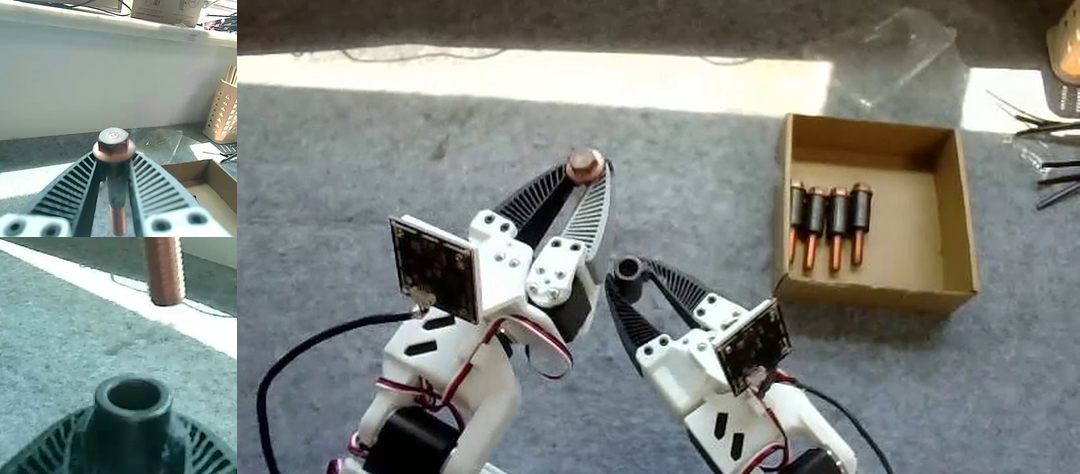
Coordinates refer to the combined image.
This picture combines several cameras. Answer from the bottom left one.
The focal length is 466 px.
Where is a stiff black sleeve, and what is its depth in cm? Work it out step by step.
Location: (132, 440)
Edges: (86, 445), (165, 455)
Size in pixels = √((165 − 86)² + (455 − 445)²) = 80 px
Actual size ≈ 1.9 cm
Depth = focal length × actual size ÷ size in pixels = 466 × 1.9 ÷ 80 = 11.1 cm
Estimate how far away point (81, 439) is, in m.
0.113
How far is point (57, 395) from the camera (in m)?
0.343
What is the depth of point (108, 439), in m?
0.111
